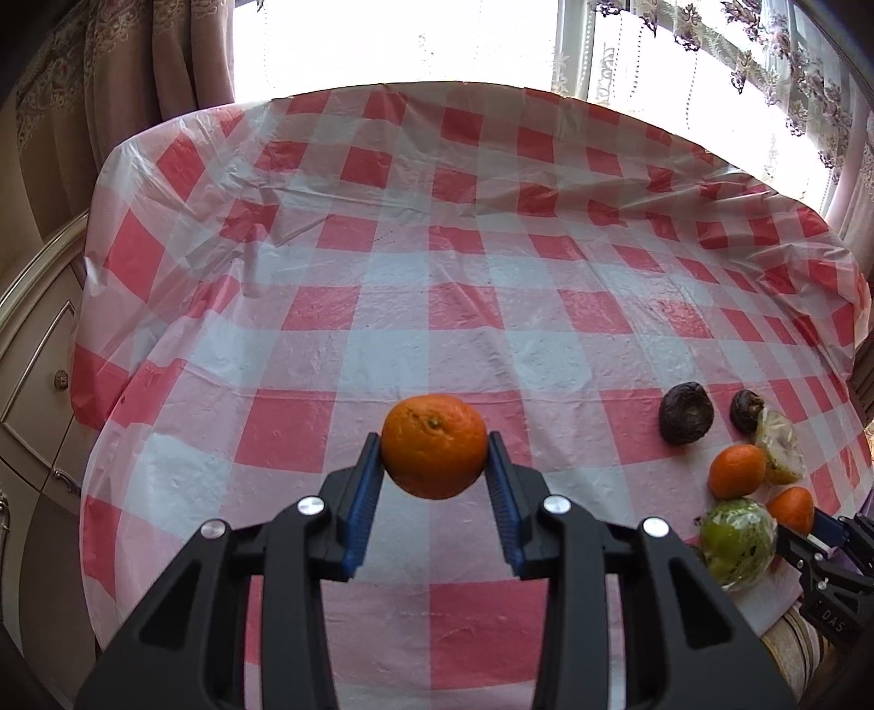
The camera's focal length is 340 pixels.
deeper object, the dark wrinkled fruit at pixel (687,408) vs the orange at pixel (435,439): dark wrinkled fruit
the orange at pixel (435,439) width, estimated (centimeters): 3.4
